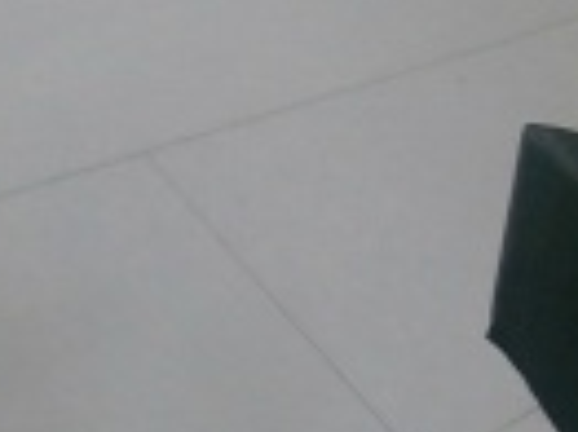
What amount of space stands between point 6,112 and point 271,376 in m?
0.09

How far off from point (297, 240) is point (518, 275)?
91mm

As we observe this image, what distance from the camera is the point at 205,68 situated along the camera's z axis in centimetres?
24.2

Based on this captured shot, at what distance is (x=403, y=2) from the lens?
287mm

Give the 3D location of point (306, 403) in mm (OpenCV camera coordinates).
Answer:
(3, 34, 174)

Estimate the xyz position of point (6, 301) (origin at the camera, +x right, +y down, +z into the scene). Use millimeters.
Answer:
(-53, 16, 173)

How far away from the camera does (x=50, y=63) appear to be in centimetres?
22.9

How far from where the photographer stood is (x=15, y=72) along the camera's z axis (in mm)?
223

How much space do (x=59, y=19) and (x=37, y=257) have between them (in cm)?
8.4

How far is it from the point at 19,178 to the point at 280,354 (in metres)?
0.07

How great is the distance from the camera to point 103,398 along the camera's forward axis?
0.16 meters

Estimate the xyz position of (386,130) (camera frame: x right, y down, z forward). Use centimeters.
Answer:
(2.3, -2.0, 23.9)

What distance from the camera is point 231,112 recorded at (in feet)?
0.76

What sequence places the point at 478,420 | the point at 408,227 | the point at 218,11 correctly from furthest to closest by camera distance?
the point at 218,11
the point at 408,227
the point at 478,420

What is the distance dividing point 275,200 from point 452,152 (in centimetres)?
5.2

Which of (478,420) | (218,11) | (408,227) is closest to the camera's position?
(478,420)

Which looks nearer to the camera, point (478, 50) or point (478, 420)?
point (478, 420)

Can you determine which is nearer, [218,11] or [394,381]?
[394,381]

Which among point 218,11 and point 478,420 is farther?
point 218,11

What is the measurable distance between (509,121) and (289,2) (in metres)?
0.07

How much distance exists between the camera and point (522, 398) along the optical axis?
187 mm

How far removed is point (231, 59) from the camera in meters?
0.25

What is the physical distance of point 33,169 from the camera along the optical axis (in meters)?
0.20
